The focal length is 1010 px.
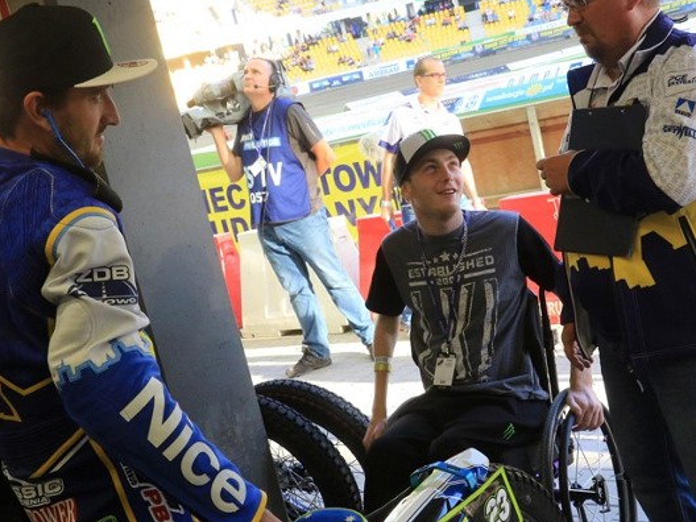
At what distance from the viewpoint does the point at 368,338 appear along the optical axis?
743 cm

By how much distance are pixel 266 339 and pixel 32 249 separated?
24.5ft

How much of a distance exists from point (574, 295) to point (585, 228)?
12.2 inches

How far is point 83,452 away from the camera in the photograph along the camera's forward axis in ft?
6.49

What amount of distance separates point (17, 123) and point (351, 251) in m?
6.78

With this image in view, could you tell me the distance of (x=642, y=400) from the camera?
2.87 meters

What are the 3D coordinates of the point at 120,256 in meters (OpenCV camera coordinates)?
(-0.42, -0.01, 1.91)

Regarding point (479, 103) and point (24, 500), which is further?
point (479, 103)

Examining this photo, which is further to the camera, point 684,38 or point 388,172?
point 388,172

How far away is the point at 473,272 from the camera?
3.34 m

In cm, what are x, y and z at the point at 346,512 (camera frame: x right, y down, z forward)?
(0, 52, 207)

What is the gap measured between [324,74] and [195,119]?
2346cm

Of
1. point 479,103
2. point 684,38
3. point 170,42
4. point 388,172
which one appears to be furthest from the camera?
point 170,42

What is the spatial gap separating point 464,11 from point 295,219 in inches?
865

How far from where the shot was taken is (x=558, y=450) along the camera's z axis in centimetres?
314

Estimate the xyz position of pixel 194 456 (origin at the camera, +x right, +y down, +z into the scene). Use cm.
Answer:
(-28, 35, 182)

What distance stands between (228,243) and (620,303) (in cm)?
700

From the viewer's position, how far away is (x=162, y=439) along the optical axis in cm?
180

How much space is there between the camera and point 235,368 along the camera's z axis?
3.38 m

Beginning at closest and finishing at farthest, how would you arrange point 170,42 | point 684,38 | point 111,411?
1. point 111,411
2. point 684,38
3. point 170,42

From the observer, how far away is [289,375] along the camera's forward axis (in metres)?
7.55

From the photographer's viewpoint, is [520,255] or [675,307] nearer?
[675,307]

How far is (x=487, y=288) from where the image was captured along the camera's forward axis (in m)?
3.32
